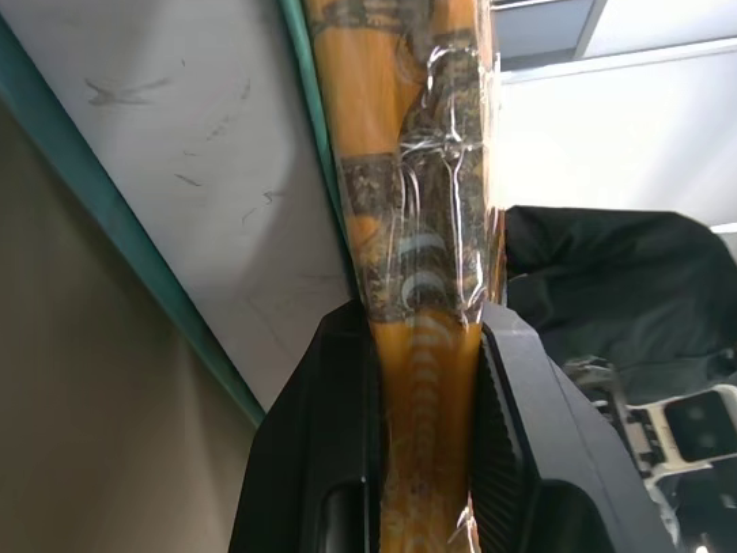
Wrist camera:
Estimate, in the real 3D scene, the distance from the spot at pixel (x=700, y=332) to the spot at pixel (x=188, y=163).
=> The distance is about 39 in.
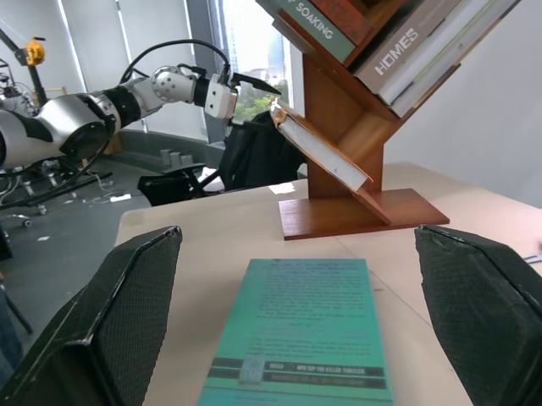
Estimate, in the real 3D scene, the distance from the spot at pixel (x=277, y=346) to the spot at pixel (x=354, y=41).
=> The distance is about 16 in.
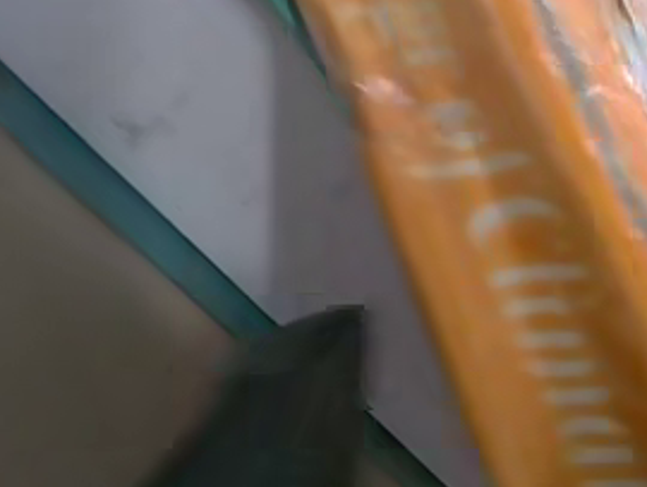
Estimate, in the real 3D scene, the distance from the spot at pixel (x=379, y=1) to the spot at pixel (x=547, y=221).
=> The distance is about 1 in.
